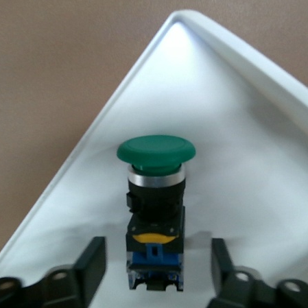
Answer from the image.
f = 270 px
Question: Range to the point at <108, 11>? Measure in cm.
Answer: Roughly 20.3 centimeters

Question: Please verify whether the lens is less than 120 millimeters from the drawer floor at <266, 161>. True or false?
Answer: False

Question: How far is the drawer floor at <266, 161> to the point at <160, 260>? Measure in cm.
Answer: Roughly 9.6 centimeters

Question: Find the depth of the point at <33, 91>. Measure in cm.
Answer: Roughly 22.9 centimeters

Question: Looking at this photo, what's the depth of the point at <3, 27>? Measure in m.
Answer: Roughly 0.216 meters

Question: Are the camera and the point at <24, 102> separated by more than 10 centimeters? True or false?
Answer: True

